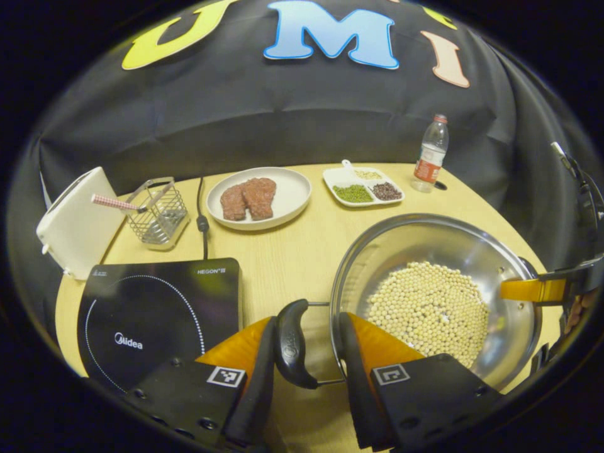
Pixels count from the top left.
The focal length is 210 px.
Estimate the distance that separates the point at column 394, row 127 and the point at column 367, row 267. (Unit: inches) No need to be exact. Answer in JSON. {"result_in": 21}
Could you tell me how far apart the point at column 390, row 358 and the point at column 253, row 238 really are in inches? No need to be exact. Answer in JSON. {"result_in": 12}
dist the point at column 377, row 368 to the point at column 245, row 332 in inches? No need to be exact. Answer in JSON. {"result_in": 3}
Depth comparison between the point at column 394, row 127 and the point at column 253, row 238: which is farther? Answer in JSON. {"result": "point at column 394, row 127"}
